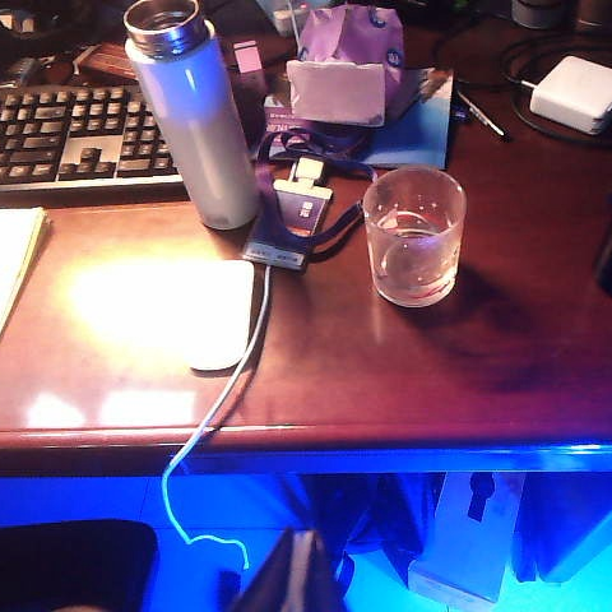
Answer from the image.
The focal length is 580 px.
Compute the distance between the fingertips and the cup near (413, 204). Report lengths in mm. 414 mm
